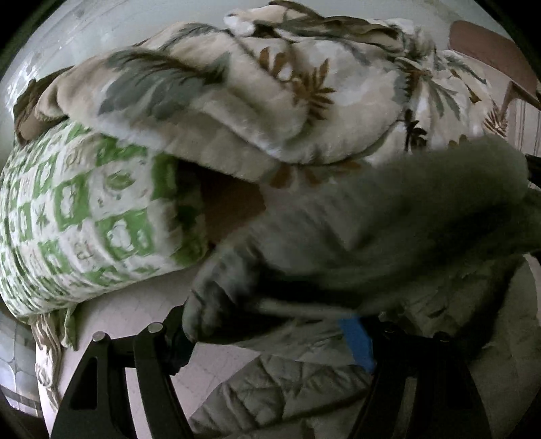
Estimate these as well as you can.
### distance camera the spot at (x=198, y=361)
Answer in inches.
about 7.7 inches

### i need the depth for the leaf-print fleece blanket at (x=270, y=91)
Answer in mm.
about 161 millimeters

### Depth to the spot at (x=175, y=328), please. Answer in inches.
about 2.8 inches

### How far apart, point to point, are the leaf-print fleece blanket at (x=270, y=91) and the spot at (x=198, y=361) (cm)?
about 29.2 centimeters

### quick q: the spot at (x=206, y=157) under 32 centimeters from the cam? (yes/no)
yes

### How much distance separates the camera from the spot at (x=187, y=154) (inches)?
about 5.6 inches

